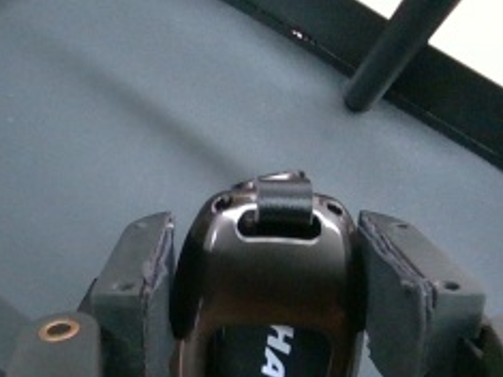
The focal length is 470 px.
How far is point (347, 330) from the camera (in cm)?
8.9
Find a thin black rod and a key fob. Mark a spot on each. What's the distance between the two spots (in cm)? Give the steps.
Thin black rod: at (418, 5), depth: about 10.8 cm
Key fob: at (266, 298), depth: about 8.8 cm
Offset across the image: about 7.5 cm
Depth offset = 10.8 - 8.8 = 2.0 cm
Straight-line distance = sqrt(offset across the image^2 + depth offset^2) = sqrt(7.5^2 + 2.0^2) = 7.8 cm
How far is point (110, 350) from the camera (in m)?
0.072
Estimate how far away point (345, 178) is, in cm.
16.0
